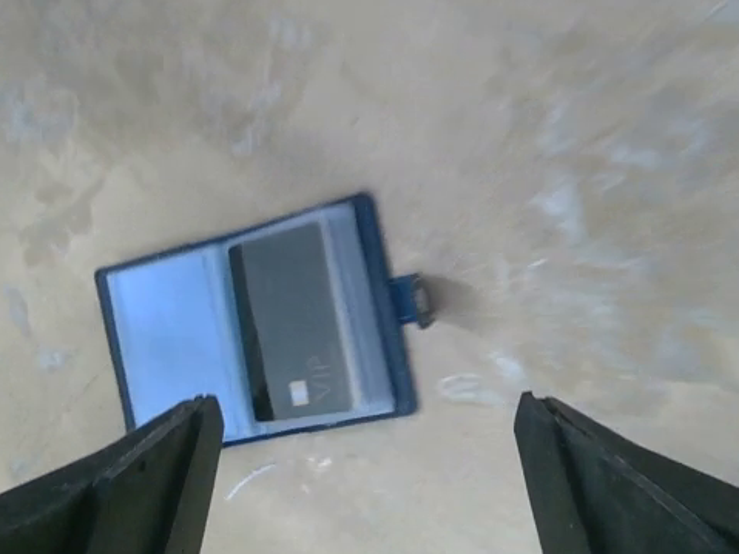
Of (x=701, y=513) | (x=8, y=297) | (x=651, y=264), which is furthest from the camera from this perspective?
(x=8, y=297)

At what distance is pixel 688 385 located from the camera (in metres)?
0.260

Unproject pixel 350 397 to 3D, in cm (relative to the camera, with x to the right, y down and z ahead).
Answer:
(-0.8, 5.3, 29.6)

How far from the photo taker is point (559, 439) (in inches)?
4.76

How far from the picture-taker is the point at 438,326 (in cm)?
30.0

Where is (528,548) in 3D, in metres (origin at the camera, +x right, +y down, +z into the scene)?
(0.067, 0.114, 0.282)

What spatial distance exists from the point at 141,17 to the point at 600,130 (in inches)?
10.13

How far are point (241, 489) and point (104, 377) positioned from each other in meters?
0.104

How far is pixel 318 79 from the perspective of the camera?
0.327 metres

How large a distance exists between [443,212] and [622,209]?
7.6 cm

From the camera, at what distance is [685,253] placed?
0.857 feet

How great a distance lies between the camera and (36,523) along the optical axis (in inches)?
2.92

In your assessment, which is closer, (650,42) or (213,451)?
(213,451)

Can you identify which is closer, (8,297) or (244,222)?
(244,222)

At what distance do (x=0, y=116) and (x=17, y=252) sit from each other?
0.086 metres

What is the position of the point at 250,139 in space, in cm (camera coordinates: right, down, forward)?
(-6.0, -7.0, 34.1)

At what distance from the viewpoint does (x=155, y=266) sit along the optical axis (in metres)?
0.341

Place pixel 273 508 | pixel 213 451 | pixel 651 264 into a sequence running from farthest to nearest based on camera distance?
1. pixel 273 508
2. pixel 651 264
3. pixel 213 451

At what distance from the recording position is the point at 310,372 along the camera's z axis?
0.304 m

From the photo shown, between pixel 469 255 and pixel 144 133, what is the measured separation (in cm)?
19.6

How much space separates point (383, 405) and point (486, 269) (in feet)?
0.247

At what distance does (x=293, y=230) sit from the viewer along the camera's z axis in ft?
1.019

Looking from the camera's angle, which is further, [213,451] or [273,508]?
[273,508]
